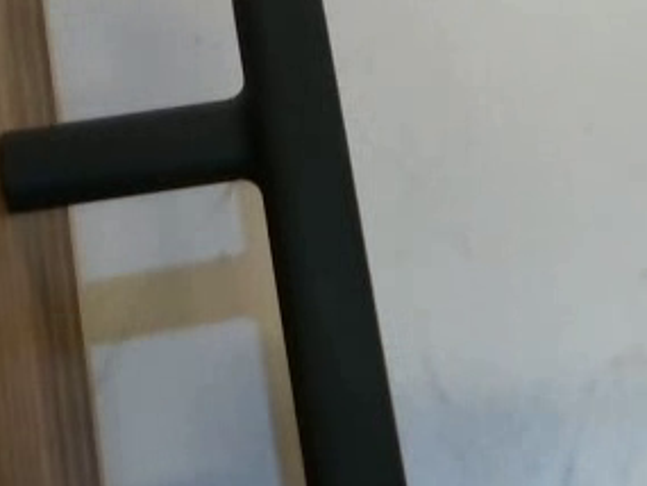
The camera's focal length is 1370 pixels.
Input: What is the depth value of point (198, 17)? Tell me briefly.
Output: 30 centimetres.
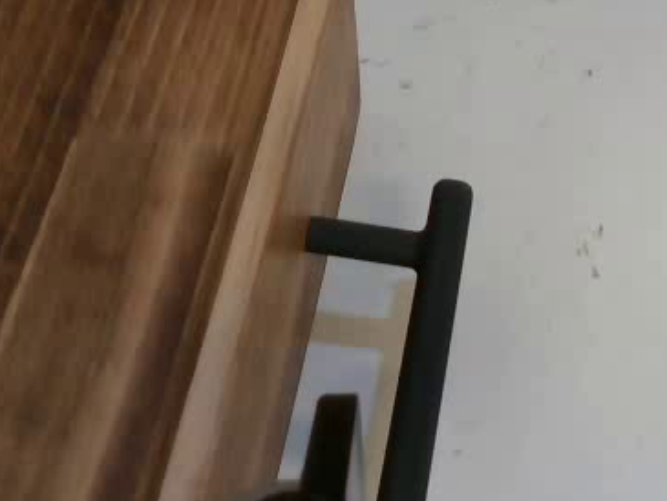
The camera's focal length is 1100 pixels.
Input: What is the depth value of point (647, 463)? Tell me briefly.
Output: 40 centimetres.
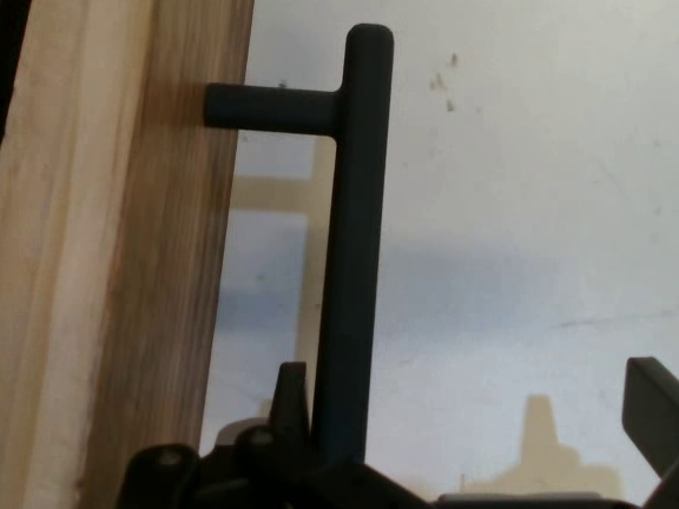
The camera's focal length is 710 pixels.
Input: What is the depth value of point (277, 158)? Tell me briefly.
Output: 28 centimetres.
